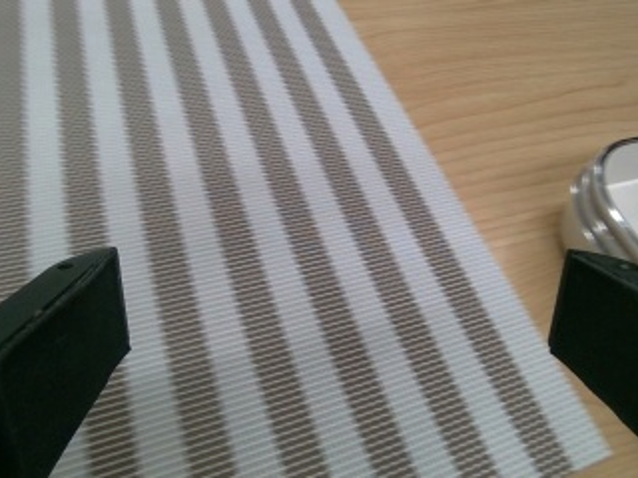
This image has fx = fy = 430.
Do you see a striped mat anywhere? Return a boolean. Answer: true
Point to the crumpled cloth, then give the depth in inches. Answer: not in frame
